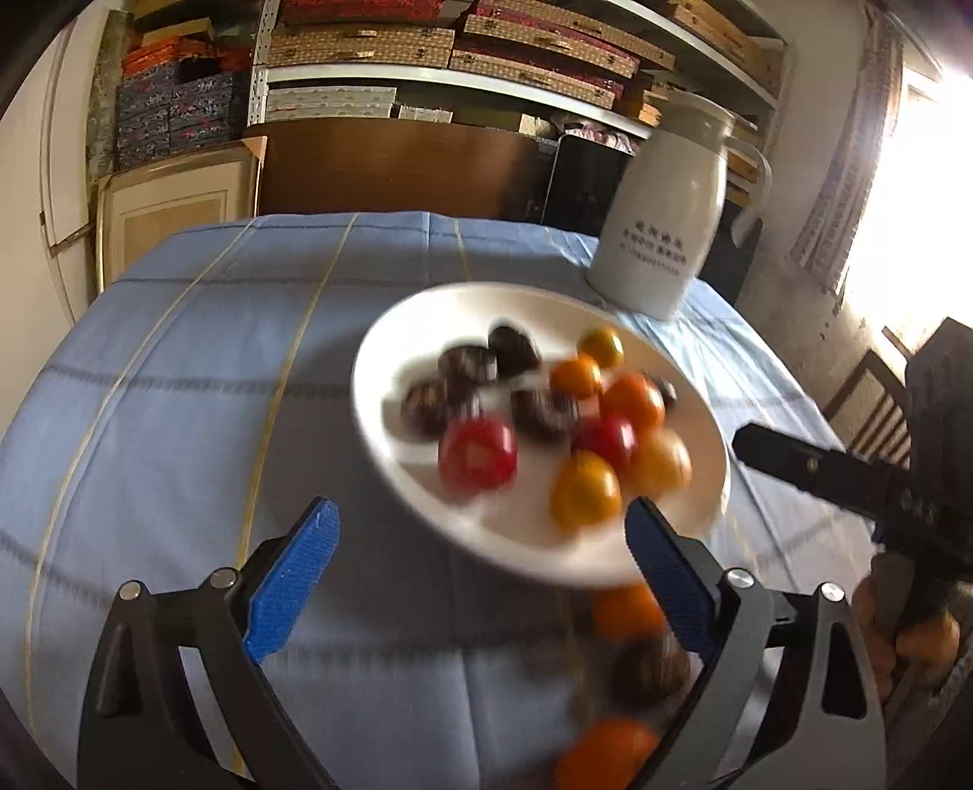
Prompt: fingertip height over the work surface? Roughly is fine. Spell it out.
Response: six centimetres

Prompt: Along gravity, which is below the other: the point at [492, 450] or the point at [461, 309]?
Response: the point at [461, 309]

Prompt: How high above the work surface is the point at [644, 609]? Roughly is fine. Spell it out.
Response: three centimetres

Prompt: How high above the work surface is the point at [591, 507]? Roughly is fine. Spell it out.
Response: four centimetres

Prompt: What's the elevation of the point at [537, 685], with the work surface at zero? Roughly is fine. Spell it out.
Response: zero centimetres

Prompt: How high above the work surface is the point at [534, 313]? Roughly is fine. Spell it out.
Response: two centimetres

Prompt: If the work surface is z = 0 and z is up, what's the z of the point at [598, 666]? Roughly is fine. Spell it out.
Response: zero centimetres

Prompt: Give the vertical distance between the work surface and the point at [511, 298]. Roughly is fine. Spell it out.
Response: three centimetres

